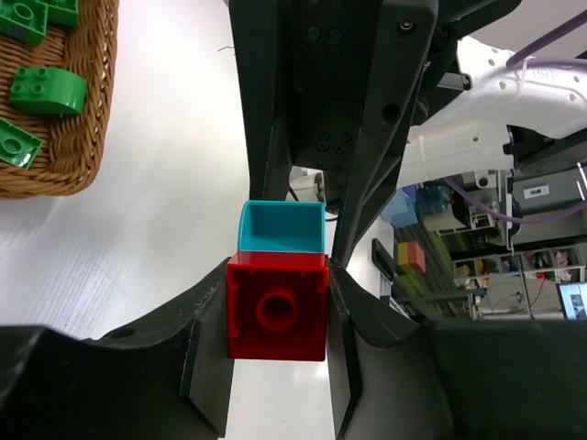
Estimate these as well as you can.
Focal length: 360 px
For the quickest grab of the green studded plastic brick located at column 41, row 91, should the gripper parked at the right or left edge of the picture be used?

left

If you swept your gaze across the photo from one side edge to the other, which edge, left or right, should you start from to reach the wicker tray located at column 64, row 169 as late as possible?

right

